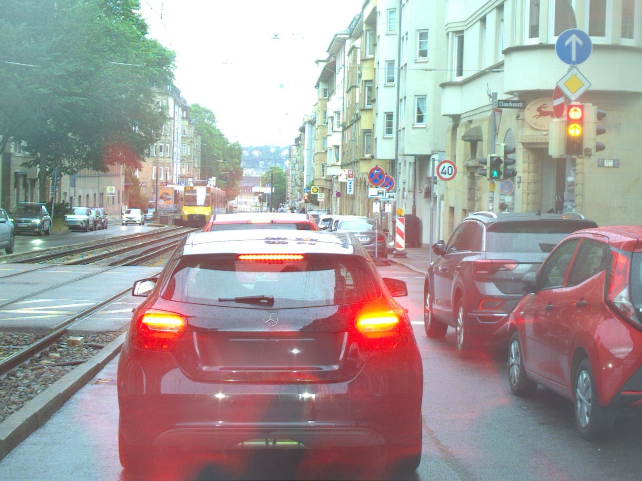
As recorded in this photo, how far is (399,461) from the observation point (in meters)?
7.82

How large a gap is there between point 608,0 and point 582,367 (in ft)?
102

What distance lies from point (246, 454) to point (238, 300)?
0.84 meters

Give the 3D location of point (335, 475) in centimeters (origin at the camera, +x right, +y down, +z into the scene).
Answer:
(8, 131, 771)

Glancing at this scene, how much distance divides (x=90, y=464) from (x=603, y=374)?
3350 mm

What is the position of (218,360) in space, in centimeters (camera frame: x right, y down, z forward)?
(-57, 66, 757)

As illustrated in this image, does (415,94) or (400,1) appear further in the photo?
(400,1)

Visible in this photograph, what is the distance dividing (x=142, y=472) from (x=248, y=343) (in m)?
0.95

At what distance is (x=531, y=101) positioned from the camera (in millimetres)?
32357

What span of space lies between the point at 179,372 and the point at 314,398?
76cm

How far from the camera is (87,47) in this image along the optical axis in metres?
58.0

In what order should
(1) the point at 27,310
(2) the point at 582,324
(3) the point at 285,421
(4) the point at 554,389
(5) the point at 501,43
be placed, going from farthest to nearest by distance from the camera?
1. (5) the point at 501,43
2. (1) the point at 27,310
3. (4) the point at 554,389
4. (2) the point at 582,324
5. (3) the point at 285,421

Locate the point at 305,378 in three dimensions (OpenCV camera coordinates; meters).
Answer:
(-0.09, 0.75, 7.56)

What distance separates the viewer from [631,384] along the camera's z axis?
9.01 m

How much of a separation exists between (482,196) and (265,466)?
120ft

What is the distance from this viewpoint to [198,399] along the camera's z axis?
24.7ft

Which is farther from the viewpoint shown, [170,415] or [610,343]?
[610,343]

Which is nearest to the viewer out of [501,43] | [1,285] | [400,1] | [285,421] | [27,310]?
[285,421]

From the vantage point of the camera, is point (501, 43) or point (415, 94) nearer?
point (501, 43)

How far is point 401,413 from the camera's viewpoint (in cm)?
757

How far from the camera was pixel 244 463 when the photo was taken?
24.7 ft

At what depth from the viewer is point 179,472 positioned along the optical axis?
7604 millimetres

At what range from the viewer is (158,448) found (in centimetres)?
750
